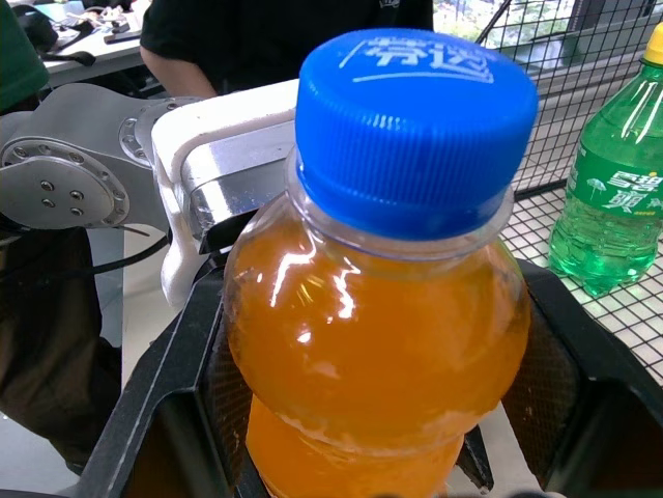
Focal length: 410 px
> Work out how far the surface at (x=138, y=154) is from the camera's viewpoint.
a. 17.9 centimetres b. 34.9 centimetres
a.
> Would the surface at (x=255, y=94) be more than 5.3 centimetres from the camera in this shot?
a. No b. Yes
b.
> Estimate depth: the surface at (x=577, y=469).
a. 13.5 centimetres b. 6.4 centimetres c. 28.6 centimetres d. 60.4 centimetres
b.
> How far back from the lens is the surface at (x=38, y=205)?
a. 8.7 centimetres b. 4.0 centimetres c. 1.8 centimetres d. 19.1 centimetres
d.
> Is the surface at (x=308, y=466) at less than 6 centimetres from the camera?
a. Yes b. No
b.
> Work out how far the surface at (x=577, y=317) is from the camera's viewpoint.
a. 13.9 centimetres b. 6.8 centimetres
b.
